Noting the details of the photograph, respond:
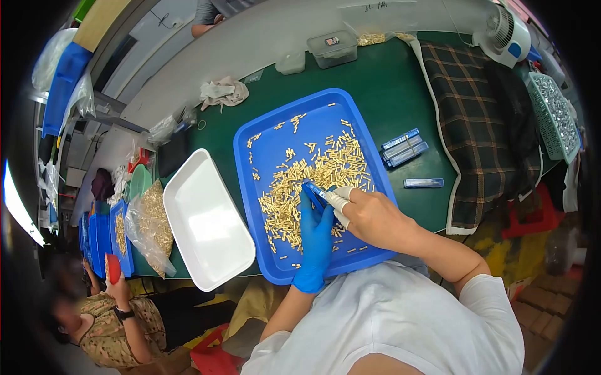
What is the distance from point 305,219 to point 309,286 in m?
0.117

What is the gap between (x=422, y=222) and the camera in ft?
1.102

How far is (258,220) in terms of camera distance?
1.385ft

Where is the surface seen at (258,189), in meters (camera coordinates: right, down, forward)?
(-0.097, -0.013, 0.444)

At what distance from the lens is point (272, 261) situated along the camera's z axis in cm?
40.6

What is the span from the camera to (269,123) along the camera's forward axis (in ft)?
1.496

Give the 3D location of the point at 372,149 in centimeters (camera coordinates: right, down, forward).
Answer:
(14.4, -9.0, 35.7)

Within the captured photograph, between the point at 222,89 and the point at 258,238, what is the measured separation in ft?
1.447

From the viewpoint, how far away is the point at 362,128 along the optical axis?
36.5 cm

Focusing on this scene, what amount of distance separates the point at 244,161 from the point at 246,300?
2.198 feet

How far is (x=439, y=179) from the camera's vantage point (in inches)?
12.78

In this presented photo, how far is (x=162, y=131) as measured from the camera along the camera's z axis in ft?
1.648

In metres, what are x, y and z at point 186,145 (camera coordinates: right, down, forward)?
(-0.361, -0.157, 0.524)

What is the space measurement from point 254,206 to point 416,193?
0.353m

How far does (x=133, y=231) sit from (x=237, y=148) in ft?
1.461

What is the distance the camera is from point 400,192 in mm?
358

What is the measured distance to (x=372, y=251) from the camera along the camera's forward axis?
353mm

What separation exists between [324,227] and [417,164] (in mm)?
245
